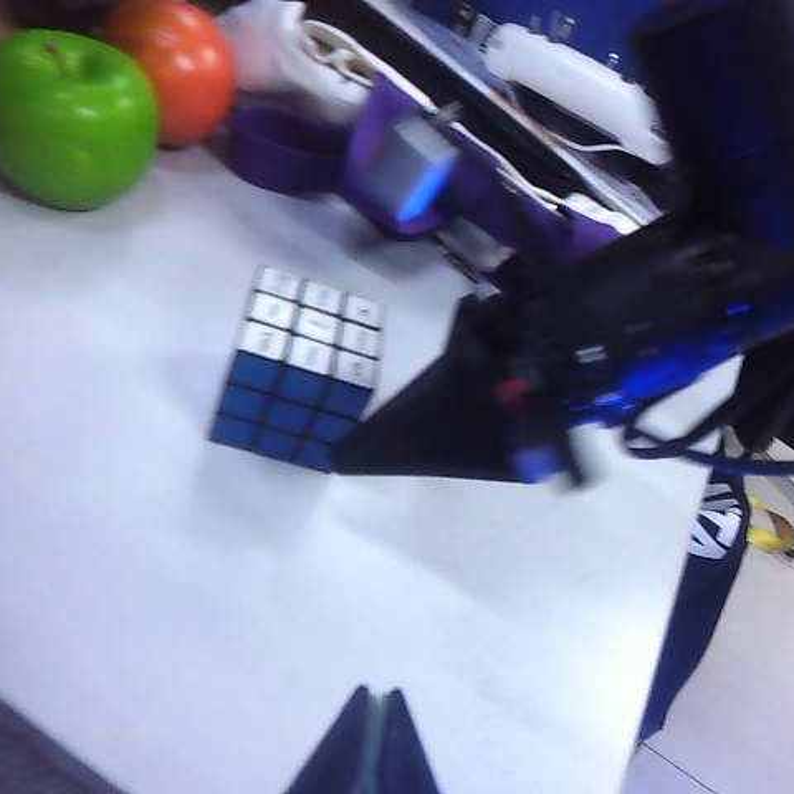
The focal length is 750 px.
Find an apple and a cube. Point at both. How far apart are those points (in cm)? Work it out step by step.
Apple: pixel (66, 106), depth ≈ 33.0 cm
Cube: pixel (301, 373), depth ≈ 28.9 cm
Offset in the image plane ≈ 16.1 cm
Depth offset = 33.0 − 28.9 = 4.1 cm
Straight-line distance = √(offset in the image plane² + depth offset²) = √(16.1² + 4.1²) = 16.6 cm
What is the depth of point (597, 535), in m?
0.379
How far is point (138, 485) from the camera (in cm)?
29.1
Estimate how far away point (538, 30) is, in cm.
62.7
